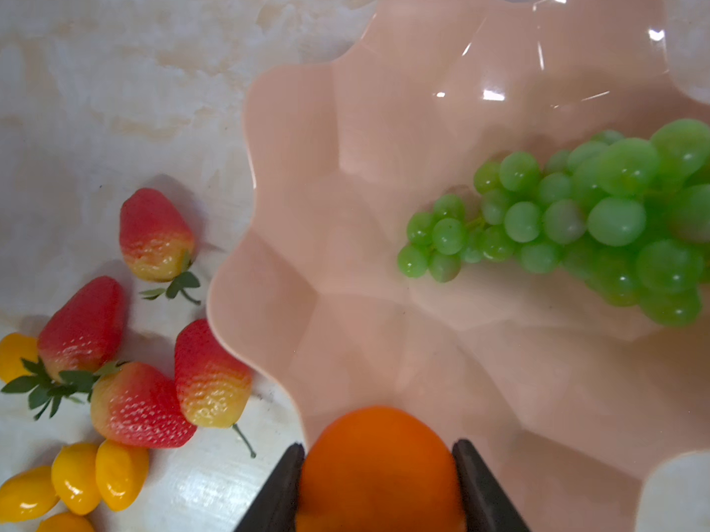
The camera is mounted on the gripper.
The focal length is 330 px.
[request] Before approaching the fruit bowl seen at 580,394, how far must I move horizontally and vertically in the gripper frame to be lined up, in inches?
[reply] 4.0 inches right and 1.6 inches down
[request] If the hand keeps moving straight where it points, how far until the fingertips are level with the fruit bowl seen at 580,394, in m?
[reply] 0.067 meters
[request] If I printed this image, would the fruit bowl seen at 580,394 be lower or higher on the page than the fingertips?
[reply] higher
